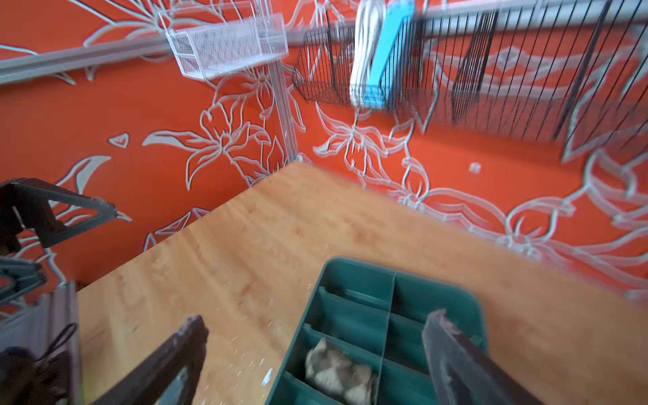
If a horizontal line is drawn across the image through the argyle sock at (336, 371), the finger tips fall above it.
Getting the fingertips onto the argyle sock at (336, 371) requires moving 3.0 cm to the right, 24.1 cm down and 10.8 cm forward.
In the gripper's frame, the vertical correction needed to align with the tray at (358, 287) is 24.8 cm down.
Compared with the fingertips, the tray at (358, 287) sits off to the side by 8.2 cm to the right.
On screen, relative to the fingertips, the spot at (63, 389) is lower.
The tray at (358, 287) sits 42.6 cm from the camera.
